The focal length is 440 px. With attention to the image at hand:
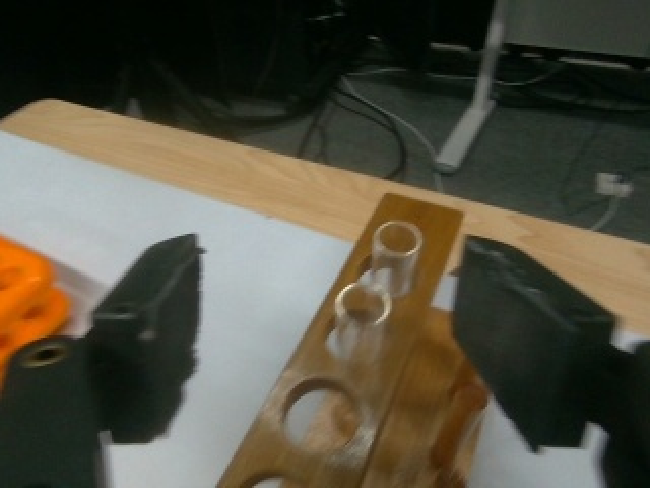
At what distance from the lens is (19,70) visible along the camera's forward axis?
1.09 meters

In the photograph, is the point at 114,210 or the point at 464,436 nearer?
the point at 464,436

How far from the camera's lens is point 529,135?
1509 mm

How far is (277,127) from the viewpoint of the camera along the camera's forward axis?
161.4 centimetres

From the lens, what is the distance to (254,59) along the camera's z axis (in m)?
1.42

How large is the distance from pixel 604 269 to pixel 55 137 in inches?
20.17

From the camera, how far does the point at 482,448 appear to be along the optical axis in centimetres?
20.7

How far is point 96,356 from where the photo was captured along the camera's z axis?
0.07 metres

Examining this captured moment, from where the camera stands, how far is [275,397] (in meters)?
0.14

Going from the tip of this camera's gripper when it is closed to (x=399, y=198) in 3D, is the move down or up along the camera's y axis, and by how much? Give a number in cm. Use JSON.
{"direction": "up", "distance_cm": 2.7}

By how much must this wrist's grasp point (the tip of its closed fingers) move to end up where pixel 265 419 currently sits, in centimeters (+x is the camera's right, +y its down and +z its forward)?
(-1.6, 4.6, 1.7)

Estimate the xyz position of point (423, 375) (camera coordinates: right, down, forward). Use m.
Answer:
(0.046, 0.063, 0.216)

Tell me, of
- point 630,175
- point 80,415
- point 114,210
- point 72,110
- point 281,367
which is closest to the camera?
point 80,415

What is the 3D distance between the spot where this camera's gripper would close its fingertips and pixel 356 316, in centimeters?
5.0

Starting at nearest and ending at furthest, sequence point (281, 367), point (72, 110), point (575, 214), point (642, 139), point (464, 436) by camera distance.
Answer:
point (464, 436) < point (281, 367) < point (72, 110) < point (575, 214) < point (642, 139)

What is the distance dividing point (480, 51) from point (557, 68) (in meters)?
0.32

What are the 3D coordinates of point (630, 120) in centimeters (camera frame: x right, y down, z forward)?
(99.6, -40.4, 153.7)

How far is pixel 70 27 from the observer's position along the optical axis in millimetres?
1215

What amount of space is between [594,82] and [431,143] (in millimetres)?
721

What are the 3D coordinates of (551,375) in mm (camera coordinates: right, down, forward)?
(35, 20, 71)

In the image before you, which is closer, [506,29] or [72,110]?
[72,110]

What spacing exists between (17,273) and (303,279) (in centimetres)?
16.4

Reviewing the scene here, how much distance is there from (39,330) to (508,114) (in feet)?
5.43

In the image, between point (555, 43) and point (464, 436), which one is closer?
point (464, 436)

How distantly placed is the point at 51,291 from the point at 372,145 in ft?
4.46

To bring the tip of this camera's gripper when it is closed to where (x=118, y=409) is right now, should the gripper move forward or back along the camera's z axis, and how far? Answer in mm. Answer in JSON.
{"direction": "back", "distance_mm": 43}

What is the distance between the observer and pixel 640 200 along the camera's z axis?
127.8 cm
